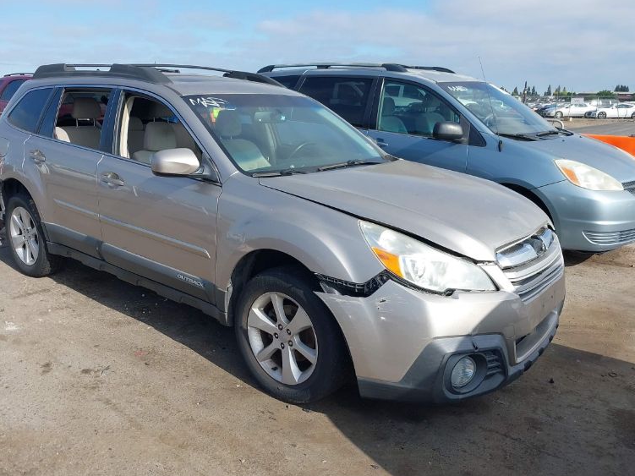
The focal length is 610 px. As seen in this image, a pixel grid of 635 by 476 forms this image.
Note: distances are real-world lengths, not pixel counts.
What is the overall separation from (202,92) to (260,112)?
0.42m

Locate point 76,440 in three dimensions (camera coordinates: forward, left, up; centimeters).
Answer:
(306, 122, -102)

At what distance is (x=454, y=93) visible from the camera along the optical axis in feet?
21.0

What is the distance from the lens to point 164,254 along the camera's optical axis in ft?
13.0

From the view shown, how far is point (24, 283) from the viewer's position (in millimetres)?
5328

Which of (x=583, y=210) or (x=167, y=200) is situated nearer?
(x=167, y=200)

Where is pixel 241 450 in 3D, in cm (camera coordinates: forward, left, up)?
(301, 38, -105)

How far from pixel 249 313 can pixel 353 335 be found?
775 millimetres

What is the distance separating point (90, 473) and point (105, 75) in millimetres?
3098

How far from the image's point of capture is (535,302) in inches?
128

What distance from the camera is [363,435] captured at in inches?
125

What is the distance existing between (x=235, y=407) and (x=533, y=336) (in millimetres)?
1681

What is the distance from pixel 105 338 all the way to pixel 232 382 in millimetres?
1146

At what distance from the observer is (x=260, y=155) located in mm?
3894

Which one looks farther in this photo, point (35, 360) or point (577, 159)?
point (577, 159)

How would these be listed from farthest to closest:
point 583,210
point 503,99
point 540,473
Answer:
point 503,99, point 583,210, point 540,473

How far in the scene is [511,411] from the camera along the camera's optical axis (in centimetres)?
344

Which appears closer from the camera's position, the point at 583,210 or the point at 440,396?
the point at 440,396

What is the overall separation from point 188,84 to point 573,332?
3.31 metres

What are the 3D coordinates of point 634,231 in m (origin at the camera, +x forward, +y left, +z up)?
(5.82, -2.98, 0.06)

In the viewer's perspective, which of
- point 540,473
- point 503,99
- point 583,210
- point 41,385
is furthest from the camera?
point 503,99

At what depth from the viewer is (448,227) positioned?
3.12 m

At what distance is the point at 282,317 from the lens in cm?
336
